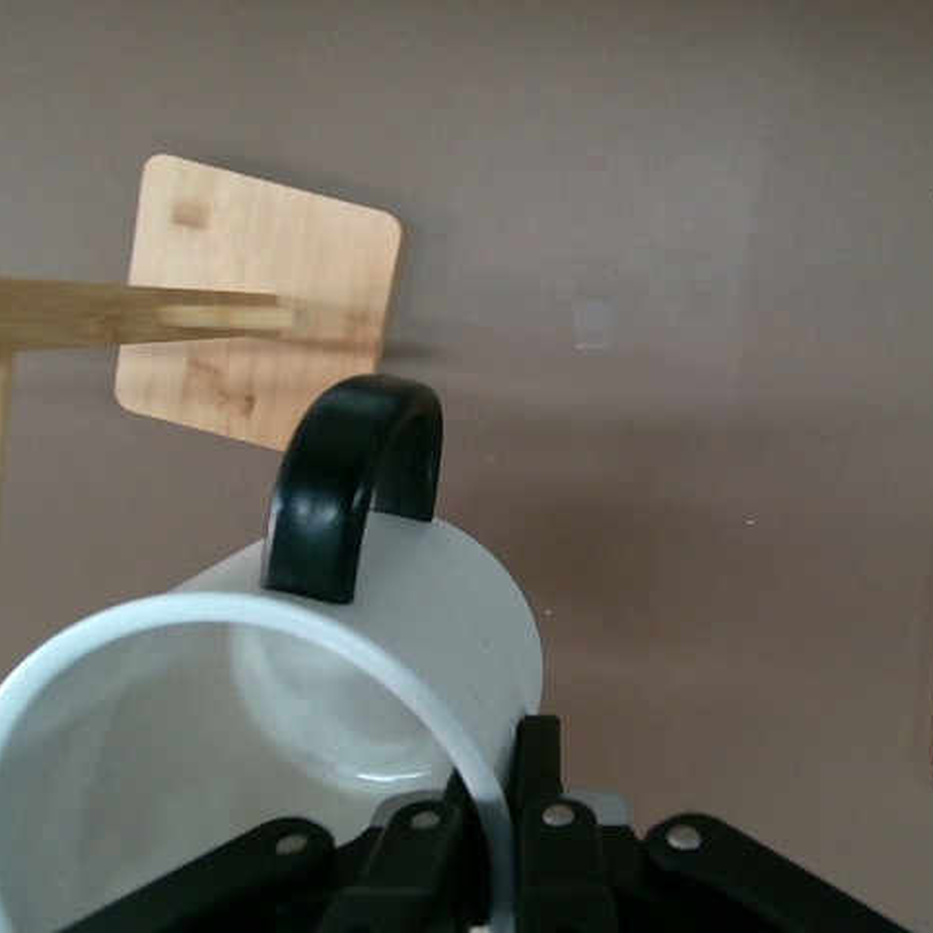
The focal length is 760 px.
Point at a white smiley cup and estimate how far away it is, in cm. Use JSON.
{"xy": [325, 689], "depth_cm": 20.0}
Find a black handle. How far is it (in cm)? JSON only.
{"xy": [368, 442], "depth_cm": 13.8}
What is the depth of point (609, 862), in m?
0.112
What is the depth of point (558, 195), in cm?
44.5
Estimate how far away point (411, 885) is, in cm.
9.6
